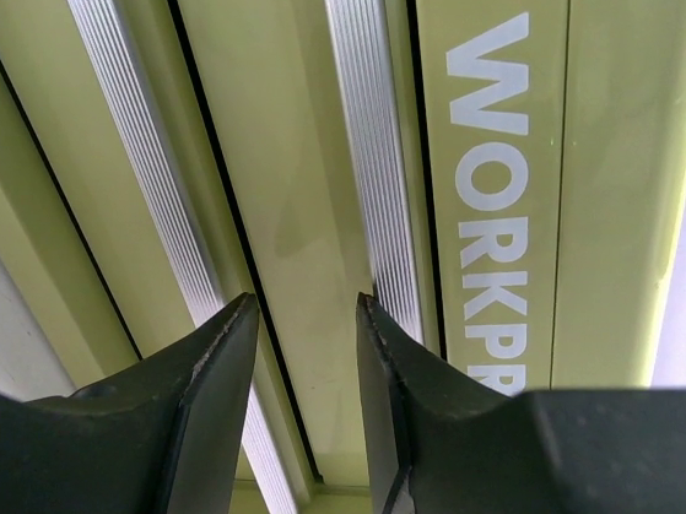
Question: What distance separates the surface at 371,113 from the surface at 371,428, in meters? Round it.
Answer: 0.07 m

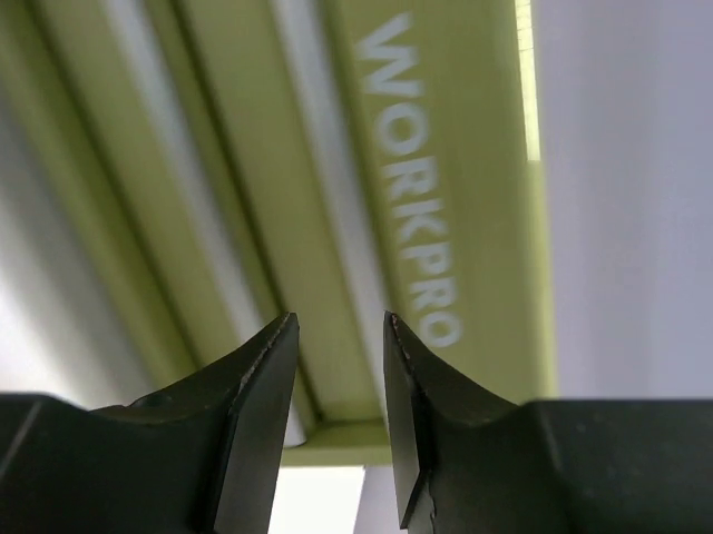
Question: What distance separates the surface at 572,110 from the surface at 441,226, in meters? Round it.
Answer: 0.35 m

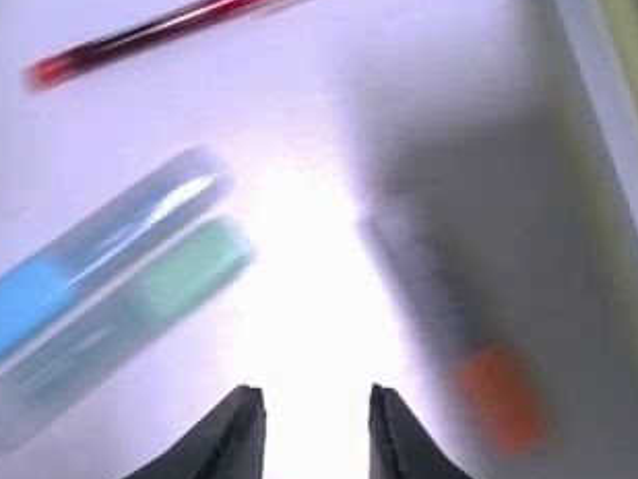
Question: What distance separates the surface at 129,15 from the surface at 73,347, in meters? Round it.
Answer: 0.14 m

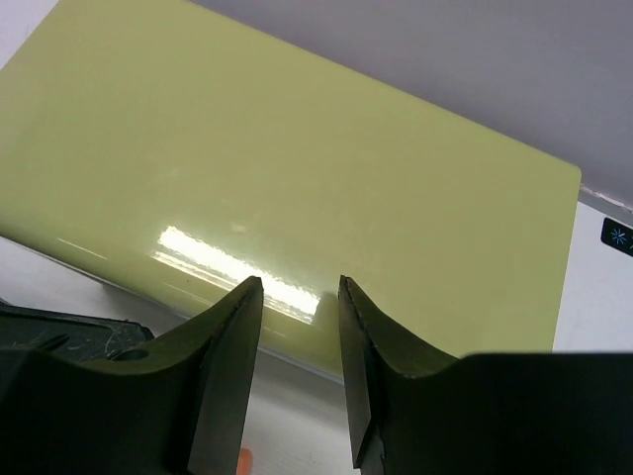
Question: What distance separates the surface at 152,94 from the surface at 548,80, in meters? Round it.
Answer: 0.36 m

